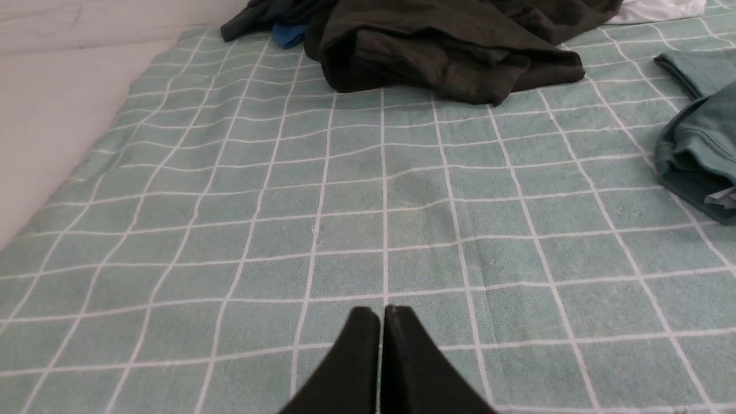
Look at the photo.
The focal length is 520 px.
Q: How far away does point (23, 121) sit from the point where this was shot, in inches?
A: 23.4 in.
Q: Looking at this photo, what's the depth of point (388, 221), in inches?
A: 14.0 in.
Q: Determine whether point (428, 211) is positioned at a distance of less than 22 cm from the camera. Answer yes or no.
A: No.
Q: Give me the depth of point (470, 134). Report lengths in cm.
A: 42.8 cm.
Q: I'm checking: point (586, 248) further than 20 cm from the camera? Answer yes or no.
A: Yes.
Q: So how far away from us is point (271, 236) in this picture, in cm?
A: 35.6 cm.
